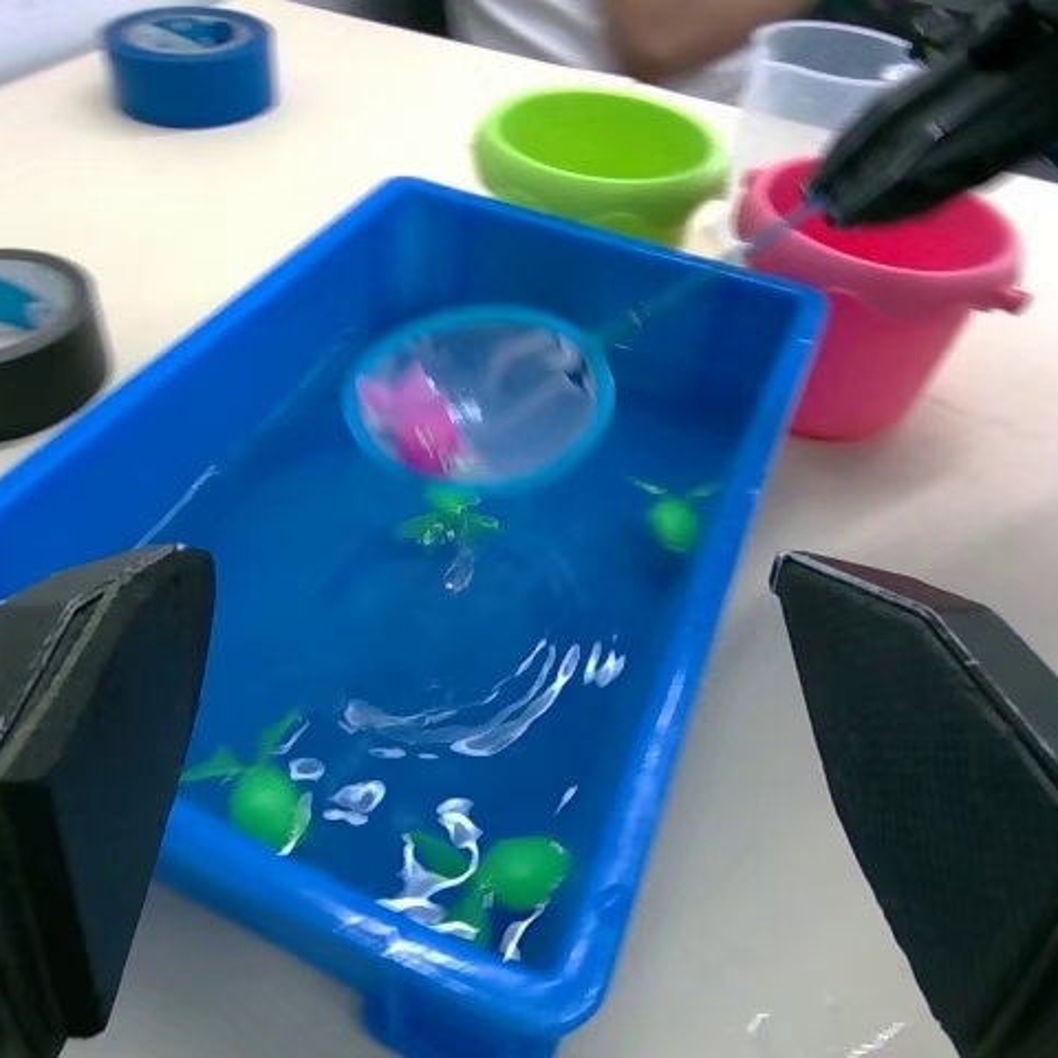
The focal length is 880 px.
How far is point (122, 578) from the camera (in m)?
0.075
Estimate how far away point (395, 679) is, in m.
0.262
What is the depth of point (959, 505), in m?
0.361
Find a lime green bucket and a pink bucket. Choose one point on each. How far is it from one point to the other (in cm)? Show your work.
Lime green bucket: pixel (613, 188), depth: about 35.8 cm
Pink bucket: pixel (907, 281), depth: about 31.1 cm
Gap across the image: about 11.0 cm
Depth gap = 35.8 - 31.1 = 4.7 cm
Distance = sqrt(gap across the image^2 + depth gap^2) = sqrt(11.0^2 + 4.7^2) = 12.0 cm
